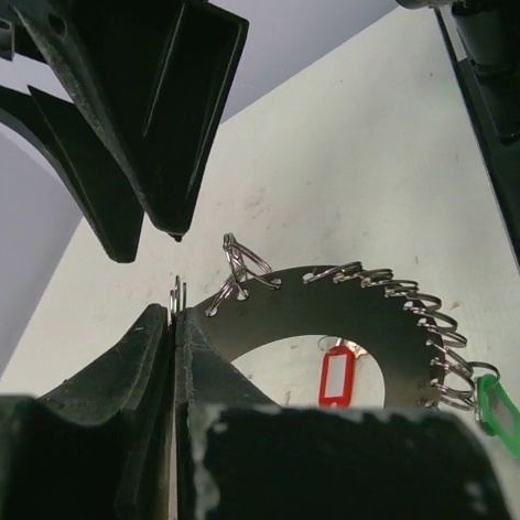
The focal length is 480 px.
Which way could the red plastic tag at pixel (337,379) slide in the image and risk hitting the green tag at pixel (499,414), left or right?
right
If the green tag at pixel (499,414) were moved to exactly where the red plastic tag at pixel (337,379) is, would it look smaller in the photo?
yes
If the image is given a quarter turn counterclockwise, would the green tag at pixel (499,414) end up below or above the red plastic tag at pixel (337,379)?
above
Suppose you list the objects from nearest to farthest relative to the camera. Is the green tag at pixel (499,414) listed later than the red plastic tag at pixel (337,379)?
no
